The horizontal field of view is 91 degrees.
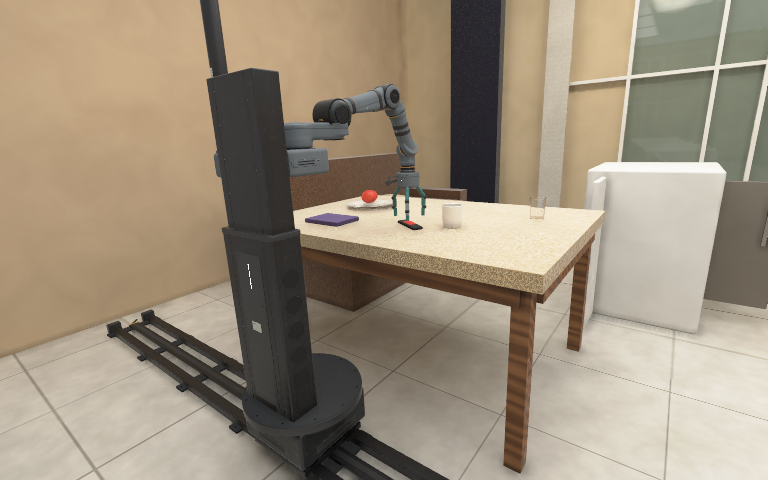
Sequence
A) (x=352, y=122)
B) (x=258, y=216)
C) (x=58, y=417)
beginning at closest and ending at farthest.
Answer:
(x=258, y=216), (x=58, y=417), (x=352, y=122)

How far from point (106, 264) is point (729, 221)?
381.4cm

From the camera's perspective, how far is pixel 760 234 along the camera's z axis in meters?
2.054

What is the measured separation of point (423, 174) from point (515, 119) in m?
1.335

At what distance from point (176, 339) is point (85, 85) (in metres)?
1.656

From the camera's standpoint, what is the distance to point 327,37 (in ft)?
12.478

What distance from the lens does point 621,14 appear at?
3.389 m

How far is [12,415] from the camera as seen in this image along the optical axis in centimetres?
169.8

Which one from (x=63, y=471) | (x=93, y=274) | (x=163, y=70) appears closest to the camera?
(x=63, y=471)

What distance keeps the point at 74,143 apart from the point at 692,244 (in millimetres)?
3601

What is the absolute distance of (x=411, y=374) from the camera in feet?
6.128

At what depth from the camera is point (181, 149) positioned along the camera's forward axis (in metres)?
2.828

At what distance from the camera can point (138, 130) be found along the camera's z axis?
2590 mm

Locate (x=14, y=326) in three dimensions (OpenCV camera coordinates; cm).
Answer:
(-215.2, 50.4, 221.2)

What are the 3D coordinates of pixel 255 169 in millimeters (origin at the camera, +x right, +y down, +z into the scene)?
(-359, -197, 1063)

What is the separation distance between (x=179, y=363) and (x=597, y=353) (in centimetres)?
221.7

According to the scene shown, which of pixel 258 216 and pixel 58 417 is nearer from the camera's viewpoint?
pixel 258 216

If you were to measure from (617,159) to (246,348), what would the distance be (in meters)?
3.774

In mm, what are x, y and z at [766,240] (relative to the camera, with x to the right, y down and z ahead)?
(2047, 3, 2033)

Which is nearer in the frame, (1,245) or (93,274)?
(1,245)

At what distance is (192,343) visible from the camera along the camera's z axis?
2.174 m

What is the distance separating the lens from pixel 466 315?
2456 mm

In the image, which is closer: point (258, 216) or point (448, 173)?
point (258, 216)
